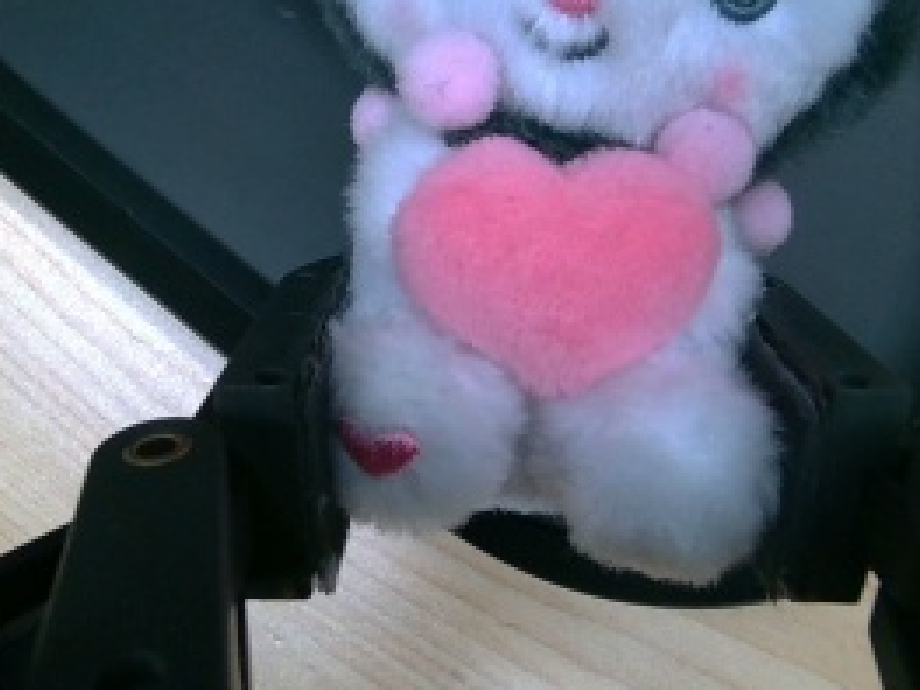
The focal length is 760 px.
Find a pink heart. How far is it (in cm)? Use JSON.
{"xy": [554, 253], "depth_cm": 6.4}
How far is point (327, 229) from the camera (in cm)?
16.7
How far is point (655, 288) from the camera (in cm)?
6.4
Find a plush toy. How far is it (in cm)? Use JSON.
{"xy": [610, 26], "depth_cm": 6.3}
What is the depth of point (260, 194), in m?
0.167
